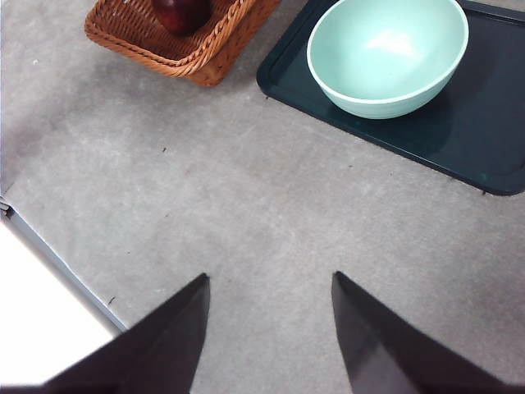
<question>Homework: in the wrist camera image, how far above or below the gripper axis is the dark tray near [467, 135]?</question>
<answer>up: 1.0cm</answer>
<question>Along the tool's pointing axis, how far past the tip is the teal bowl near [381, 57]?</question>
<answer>about 26.5cm</answer>
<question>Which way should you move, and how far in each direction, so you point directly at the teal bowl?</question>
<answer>right: 10.5cm / up: 6.8cm</answer>
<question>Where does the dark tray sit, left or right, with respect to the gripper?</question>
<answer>right</answer>
